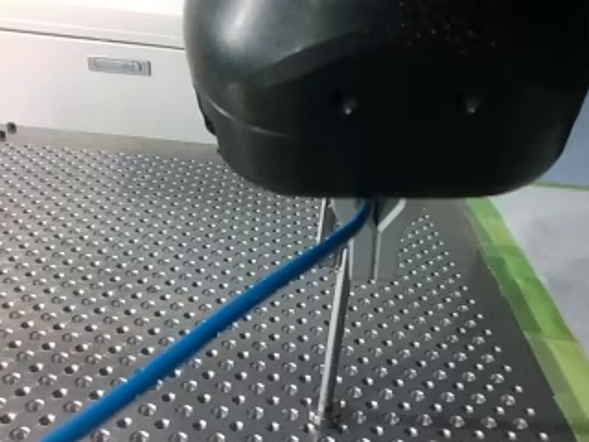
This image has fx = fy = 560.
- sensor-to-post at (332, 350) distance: 0.299 m
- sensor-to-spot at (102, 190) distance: 0.572 m
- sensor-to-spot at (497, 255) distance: 0.529 m
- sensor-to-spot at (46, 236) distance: 0.482 m
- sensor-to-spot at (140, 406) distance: 0.321 m
